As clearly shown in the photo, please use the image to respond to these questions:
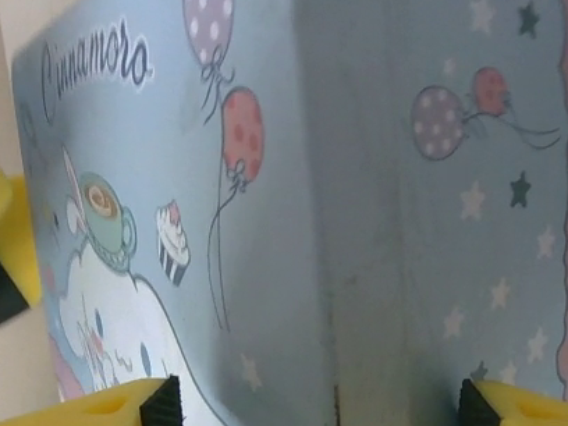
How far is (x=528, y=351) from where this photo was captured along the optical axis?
0.10 m

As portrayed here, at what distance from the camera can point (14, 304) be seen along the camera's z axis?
0.756ft

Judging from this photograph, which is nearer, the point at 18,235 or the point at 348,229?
the point at 348,229

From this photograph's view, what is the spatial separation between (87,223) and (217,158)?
7.6cm

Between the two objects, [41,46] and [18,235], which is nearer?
[41,46]

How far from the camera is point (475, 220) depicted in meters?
0.09

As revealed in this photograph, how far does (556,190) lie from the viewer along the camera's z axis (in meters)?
0.10

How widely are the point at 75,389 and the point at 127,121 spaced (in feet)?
0.37

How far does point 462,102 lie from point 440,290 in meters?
0.03

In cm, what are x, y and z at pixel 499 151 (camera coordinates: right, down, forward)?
(3.7, -1.1, 9.1)

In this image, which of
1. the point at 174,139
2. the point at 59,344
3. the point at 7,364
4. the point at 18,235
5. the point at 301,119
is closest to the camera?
the point at 301,119

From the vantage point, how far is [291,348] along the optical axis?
0.240 ft

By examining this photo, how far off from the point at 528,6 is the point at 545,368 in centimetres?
6.8

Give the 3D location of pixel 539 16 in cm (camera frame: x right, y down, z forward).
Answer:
(4.6, -3.5, 9.5)

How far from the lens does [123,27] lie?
105 millimetres

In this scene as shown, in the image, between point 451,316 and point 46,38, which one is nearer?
point 451,316

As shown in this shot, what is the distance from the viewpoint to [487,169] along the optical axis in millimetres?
89

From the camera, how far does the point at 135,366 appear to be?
130mm

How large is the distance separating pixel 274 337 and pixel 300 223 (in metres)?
0.02

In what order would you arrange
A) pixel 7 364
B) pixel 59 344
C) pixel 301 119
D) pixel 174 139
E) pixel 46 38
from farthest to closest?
pixel 7 364 > pixel 59 344 > pixel 46 38 > pixel 174 139 > pixel 301 119

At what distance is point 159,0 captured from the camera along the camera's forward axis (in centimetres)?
9.1

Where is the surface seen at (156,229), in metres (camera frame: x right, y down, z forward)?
(-0.024, 0.003, 0.106)
